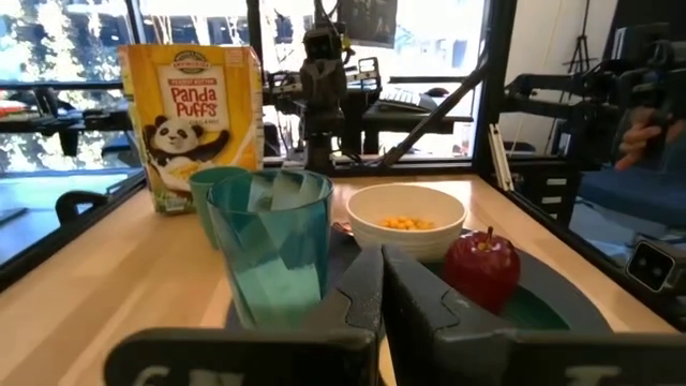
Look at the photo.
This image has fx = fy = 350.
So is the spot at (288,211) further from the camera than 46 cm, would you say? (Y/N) N
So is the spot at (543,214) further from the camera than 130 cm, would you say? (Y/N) N
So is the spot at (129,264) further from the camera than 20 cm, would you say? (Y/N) Y
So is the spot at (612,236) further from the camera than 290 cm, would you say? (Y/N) N
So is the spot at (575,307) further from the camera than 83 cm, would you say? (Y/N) N
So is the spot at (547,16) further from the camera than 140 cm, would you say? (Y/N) Y
